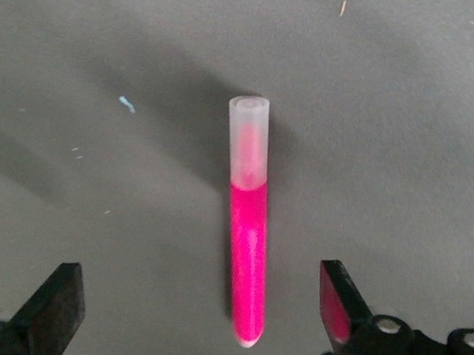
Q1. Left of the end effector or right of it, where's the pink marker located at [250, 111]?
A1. Right.

